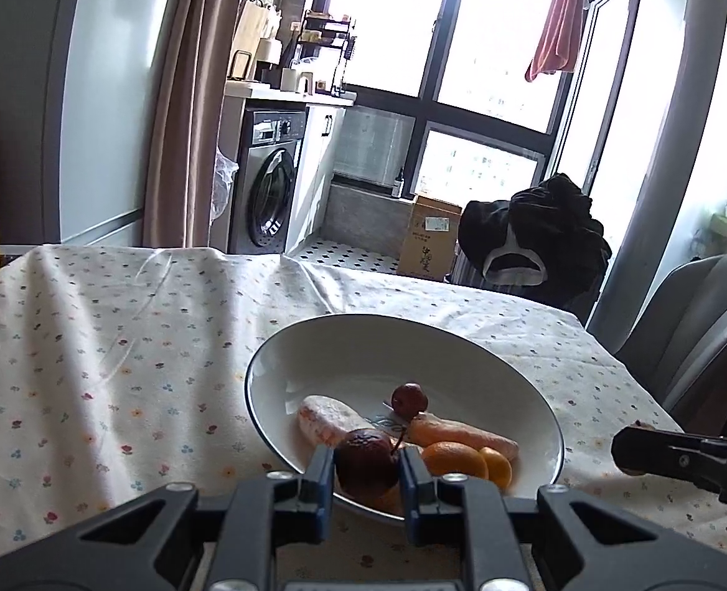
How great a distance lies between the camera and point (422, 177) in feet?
9.42

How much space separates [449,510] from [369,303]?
394 millimetres

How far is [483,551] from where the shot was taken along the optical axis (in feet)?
0.22

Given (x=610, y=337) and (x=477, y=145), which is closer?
(x=610, y=337)

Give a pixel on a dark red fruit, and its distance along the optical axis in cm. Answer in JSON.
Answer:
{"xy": [364, 468], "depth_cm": 13.5}

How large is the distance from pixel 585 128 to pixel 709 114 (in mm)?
1136

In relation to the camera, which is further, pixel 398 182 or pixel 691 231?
pixel 398 182

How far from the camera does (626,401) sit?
40.7 centimetres

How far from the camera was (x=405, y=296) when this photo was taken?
1.710ft

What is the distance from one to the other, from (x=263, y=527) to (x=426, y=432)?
21.3 centimetres

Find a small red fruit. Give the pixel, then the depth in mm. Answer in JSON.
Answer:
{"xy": [408, 398], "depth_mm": 303}

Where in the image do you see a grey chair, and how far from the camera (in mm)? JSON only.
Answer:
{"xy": [698, 329], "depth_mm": 956}

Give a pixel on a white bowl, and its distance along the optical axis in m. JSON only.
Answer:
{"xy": [349, 341], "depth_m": 0.347}

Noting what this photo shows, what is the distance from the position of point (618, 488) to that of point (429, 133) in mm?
2717

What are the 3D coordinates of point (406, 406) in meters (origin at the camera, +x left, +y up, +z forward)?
(-0.029, -0.074, 0.302)

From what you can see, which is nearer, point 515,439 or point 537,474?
point 537,474

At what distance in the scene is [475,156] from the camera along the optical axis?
2742mm

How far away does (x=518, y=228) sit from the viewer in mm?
1220

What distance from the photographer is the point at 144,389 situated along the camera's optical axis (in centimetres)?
28.2

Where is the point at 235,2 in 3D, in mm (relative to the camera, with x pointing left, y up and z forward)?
(349, 820, 1058)

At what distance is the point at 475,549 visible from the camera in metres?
0.07
